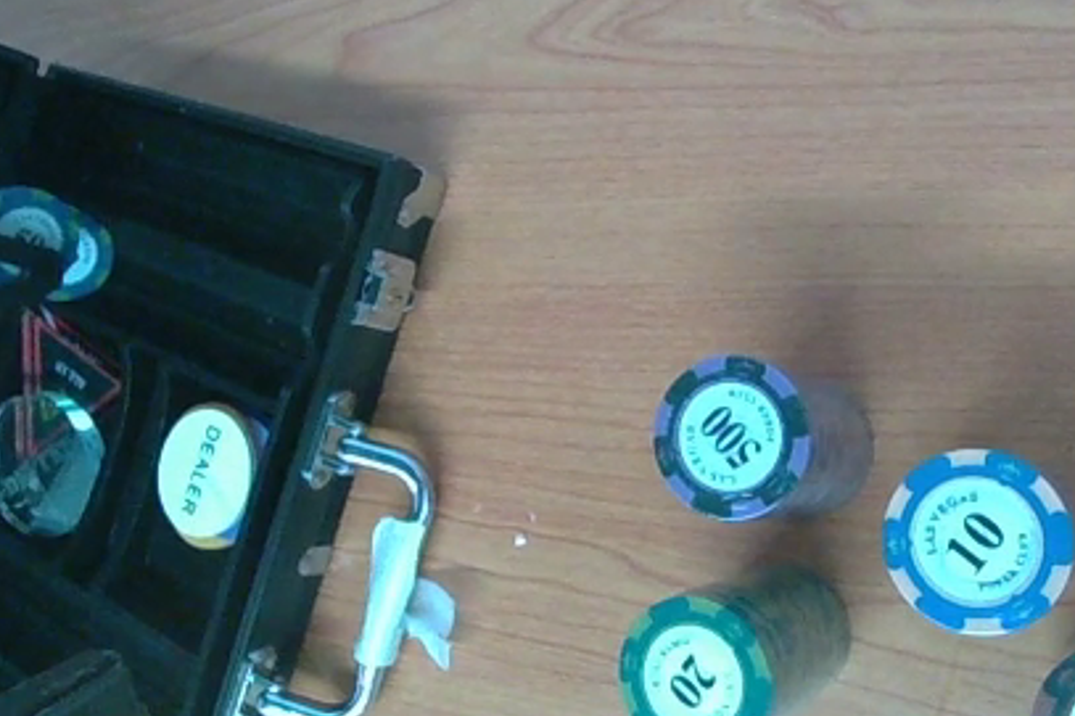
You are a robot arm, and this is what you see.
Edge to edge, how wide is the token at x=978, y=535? Just about 4.0 cm.
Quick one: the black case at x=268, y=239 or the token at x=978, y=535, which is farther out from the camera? Farther: the black case
